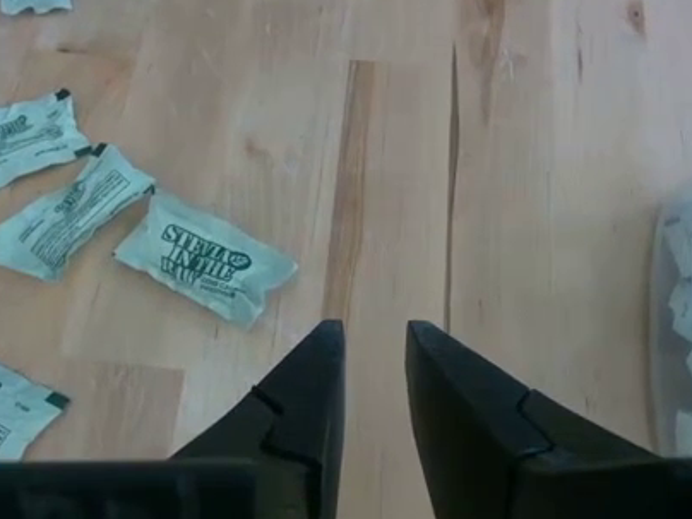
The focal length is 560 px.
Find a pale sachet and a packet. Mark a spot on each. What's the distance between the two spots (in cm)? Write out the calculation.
Pale sachet: pixel (187, 247), depth ≈ 19.6 cm
Packet: pixel (31, 244), depth ≈ 19.5 cm
Gap in the image plane ≈ 5.5 cm
Depth gap = 19.6 - 19.5 = 0.1 cm
Straight-line distance = √(gap in the image plane² + depth gap²) = √(5.5² + 0.1²) = 5.5 cm
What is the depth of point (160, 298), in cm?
19.6
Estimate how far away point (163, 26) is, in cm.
23.5
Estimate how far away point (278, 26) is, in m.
0.238
